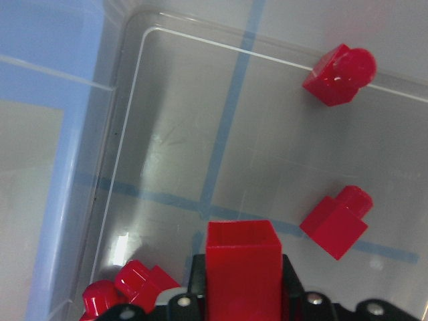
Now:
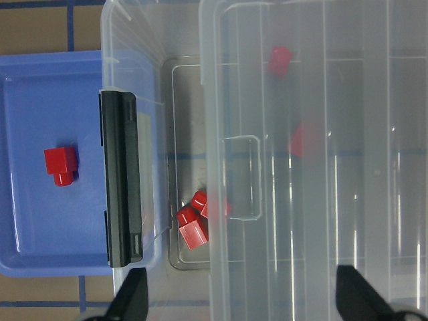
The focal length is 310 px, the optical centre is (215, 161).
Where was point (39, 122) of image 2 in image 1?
out of view
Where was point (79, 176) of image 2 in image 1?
out of view
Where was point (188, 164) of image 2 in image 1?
[130, 205]
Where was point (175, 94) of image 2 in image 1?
[139, 78]
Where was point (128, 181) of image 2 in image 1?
out of view
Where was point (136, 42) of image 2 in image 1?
out of view
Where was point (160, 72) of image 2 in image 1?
[121, 30]
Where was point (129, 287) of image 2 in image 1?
on the gripper
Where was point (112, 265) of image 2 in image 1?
out of view
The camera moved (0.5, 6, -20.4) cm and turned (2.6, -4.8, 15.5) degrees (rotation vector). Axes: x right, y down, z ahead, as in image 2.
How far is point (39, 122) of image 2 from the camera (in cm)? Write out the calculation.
Same point in image 1: out of view, so can't triangulate
Estimated depth: about 47.2 cm
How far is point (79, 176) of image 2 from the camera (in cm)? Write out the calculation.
Same point in image 1: out of view, so can't triangulate
Estimated depth: about 47.5 cm
